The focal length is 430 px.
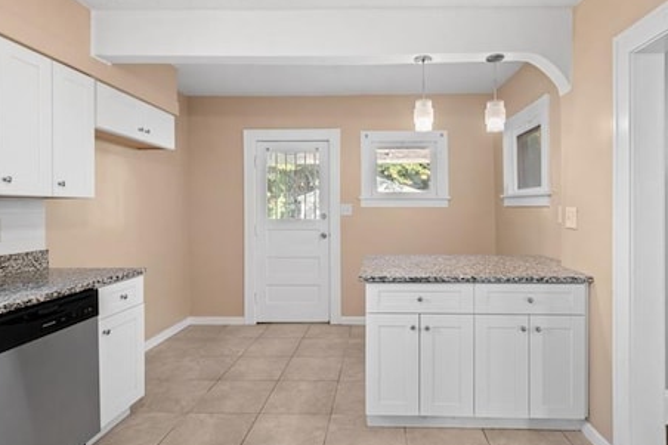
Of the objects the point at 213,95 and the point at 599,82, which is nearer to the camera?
the point at 599,82

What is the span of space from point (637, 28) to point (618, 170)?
2.08ft

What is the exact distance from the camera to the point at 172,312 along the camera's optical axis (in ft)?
14.6

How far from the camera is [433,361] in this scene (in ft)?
7.89

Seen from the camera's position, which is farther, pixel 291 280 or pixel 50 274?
pixel 291 280

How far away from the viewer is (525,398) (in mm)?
2345

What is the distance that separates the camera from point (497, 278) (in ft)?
7.70

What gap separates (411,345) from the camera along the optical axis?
7.95 ft

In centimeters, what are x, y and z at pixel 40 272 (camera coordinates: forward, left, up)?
(265, 167, -29)

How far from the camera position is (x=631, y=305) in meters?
1.86

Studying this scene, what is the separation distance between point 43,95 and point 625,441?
131 inches

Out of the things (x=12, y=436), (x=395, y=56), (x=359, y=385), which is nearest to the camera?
(x=12, y=436)

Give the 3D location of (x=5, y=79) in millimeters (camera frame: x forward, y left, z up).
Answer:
(2112, 1498, 662)

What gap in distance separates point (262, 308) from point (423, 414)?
8.73ft

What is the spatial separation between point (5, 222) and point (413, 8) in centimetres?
258

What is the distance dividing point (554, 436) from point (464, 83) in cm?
309

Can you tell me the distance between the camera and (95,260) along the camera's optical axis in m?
3.28

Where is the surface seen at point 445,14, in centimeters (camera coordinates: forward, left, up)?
(248, -67, 124)

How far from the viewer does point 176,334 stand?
176 inches

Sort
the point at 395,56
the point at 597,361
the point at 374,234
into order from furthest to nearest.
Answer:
the point at 374,234 > the point at 395,56 > the point at 597,361

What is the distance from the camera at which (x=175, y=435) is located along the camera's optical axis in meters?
2.51

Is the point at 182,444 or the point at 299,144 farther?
the point at 299,144

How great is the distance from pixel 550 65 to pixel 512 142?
1.31 metres
